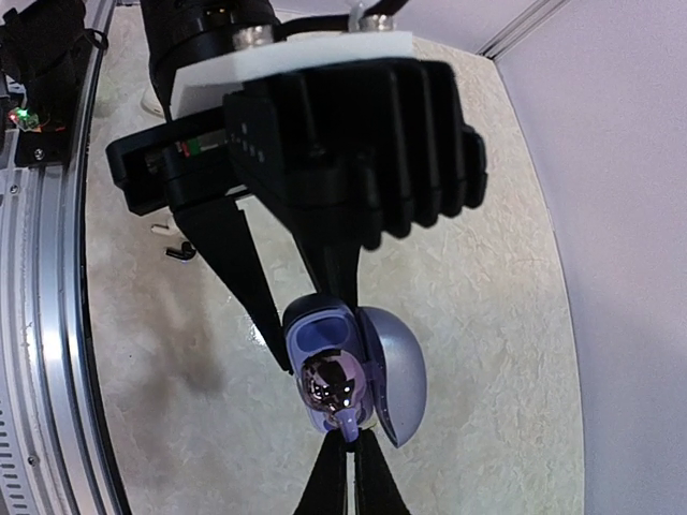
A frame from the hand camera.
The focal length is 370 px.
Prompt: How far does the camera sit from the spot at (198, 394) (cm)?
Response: 31.6

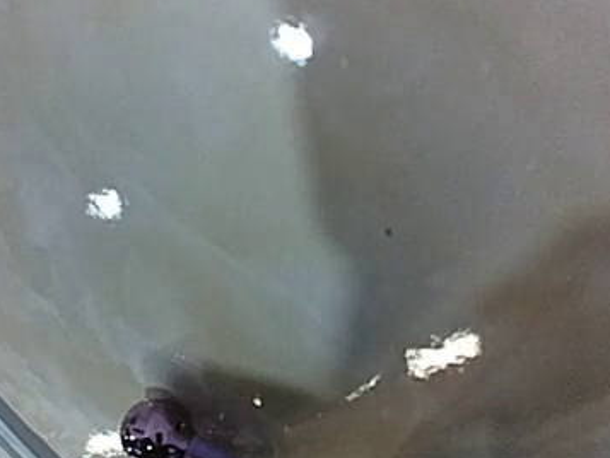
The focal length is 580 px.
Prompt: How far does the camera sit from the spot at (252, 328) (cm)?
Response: 8.0

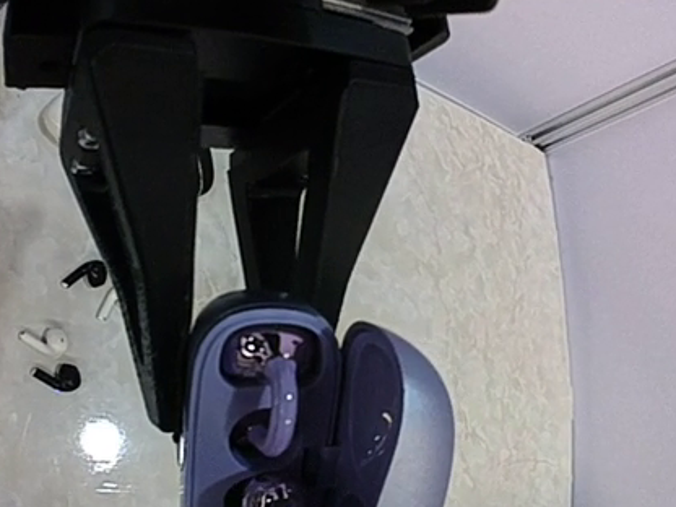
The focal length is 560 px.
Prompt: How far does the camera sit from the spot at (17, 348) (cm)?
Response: 30.7

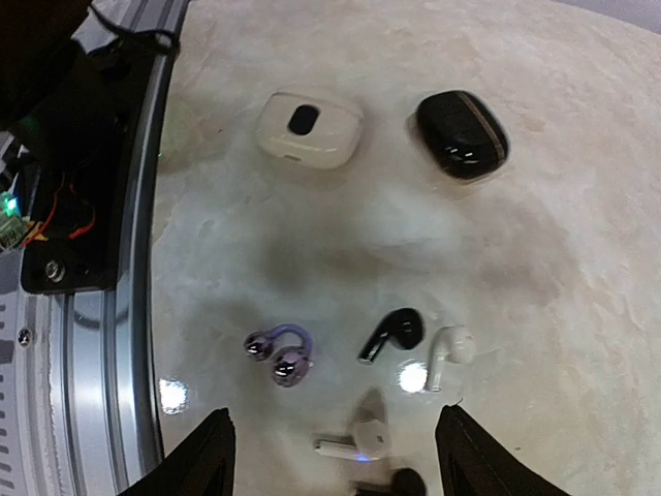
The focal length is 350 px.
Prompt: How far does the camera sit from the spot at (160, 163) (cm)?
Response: 18.3

